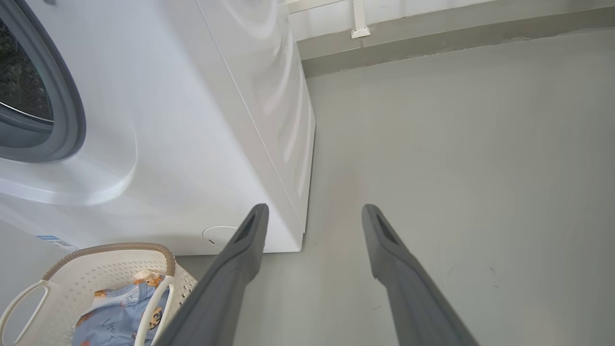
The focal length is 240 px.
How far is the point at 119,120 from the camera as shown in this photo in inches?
9.63

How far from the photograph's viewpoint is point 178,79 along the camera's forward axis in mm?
186

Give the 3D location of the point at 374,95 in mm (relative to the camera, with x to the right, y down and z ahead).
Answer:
(207, -232, 727)

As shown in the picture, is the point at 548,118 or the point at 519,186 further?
the point at 548,118

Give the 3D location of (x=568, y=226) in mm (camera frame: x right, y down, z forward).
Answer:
(421, 89, 362)

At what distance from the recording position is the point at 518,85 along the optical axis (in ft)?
1.983

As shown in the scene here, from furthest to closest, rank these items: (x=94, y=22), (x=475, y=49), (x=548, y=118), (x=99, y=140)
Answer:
(x=475, y=49) > (x=548, y=118) > (x=99, y=140) > (x=94, y=22)

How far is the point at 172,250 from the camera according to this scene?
47.0 cm

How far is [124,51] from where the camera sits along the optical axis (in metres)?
0.171

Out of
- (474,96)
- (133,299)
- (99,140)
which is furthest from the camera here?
(474,96)

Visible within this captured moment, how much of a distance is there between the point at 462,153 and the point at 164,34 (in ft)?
1.838

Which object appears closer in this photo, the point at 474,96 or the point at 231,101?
the point at 231,101

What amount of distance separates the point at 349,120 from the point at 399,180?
0.251 m

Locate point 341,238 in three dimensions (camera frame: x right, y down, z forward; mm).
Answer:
(65, 126, 448)

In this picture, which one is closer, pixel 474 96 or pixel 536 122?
pixel 536 122

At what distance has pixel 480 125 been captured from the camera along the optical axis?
0.549m

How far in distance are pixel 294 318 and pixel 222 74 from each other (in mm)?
364

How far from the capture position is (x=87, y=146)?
284 millimetres

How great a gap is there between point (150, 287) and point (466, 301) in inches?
20.23

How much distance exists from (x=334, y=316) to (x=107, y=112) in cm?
39.8

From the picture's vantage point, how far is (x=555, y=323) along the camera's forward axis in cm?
28.9

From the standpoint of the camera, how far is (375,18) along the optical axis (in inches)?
35.84

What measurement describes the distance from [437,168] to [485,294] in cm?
24.8
